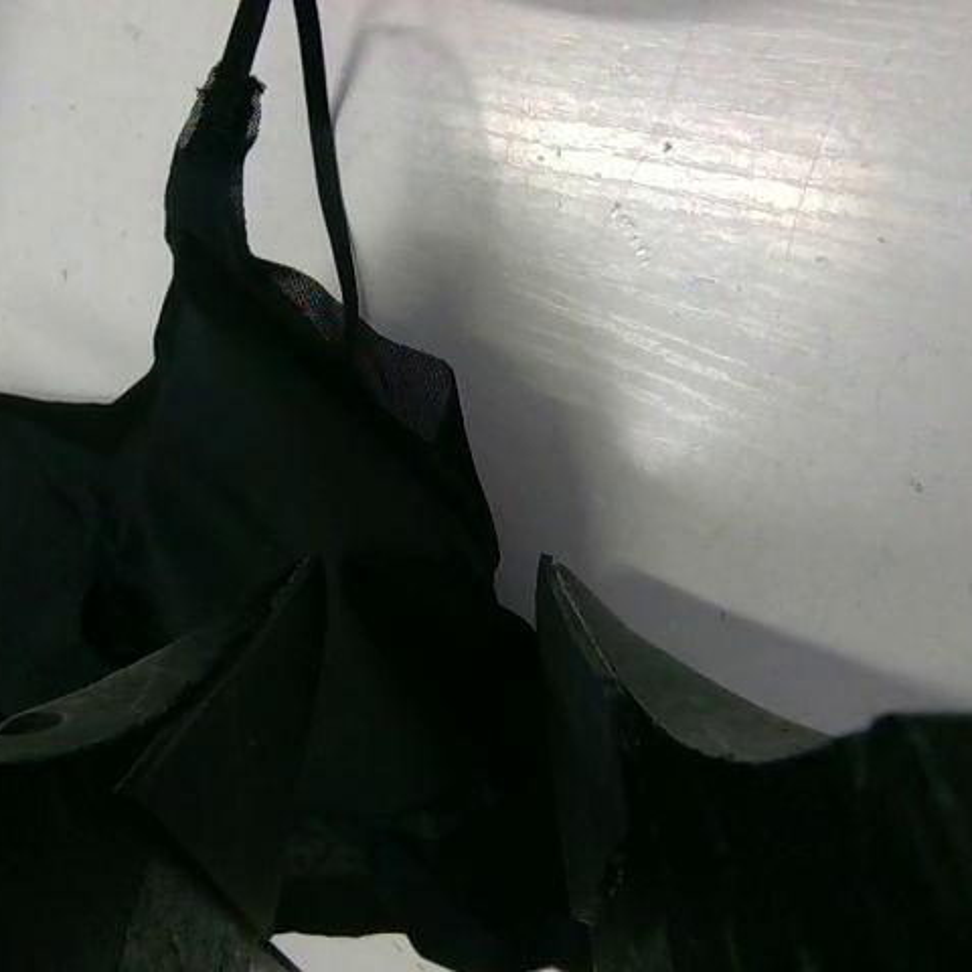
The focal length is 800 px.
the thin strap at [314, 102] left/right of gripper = Left
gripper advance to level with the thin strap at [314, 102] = 0.111m
